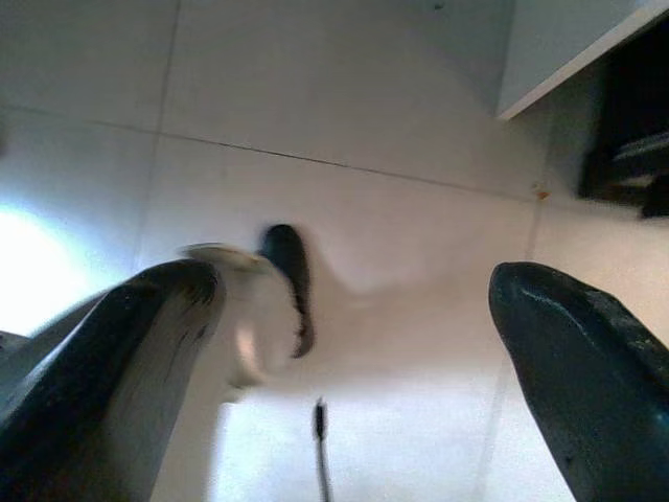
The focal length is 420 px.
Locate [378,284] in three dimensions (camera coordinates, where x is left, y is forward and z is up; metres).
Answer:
(-0.066, 0.621, -0.054)

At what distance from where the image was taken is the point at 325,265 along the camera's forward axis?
619mm

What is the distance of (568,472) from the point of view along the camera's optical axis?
75 mm

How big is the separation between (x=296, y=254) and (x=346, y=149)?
0.168 m

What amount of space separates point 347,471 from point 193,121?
1.874 ft

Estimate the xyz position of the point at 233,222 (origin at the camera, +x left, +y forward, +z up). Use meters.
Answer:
(0.147, 0.619, 0.038)

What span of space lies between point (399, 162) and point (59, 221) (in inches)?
20.19

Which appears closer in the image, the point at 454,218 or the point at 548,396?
the point at 548,396

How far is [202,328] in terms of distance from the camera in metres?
0.093

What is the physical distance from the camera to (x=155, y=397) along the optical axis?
2.80 inches

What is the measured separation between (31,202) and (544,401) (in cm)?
74.7

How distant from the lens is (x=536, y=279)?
84mm

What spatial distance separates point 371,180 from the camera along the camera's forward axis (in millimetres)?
609

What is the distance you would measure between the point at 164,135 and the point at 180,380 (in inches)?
23.70

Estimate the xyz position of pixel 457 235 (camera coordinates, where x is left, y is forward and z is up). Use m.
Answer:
(-0.179, 0.612, 0.018)

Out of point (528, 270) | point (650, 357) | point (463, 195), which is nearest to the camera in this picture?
point (650, 357)

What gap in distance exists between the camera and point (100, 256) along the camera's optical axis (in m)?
0.629

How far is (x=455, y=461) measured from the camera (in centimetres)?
64.6

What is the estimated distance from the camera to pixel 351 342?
24.77 inches

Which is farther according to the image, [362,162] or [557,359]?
[362,162]

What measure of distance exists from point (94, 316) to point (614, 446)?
83 millimetres

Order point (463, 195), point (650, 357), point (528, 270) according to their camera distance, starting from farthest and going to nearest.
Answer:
point (463, 195)
point (528, 270)
point (650, 357)

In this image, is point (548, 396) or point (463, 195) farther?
point (463, 195)
